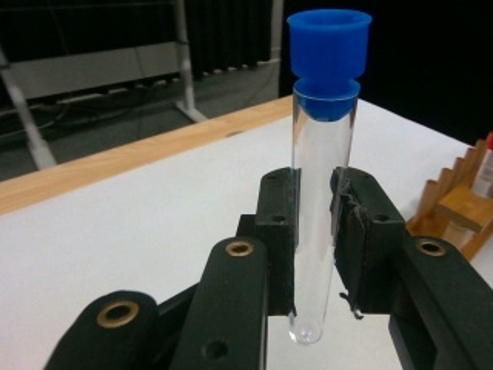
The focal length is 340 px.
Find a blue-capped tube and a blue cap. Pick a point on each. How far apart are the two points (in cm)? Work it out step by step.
Blue-capped tube: at (322, 97), depth ≈ 6.0 cm
Blue cap: at (330, 31), depth ≈ 5.3 cm
Offset in the image plane ≈ 0.9 cm
Depth offset = 6.0 - 5.3 = 0.7 cm
Distance = √(offset in the image plane² + depth offset²) = √(0.9² + 0.7²) = 1.1 cm
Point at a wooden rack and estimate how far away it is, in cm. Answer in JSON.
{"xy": [452, 208], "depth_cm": 25.2}
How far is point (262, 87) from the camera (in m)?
2.326
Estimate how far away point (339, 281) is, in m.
0.297
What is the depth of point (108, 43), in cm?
173.8
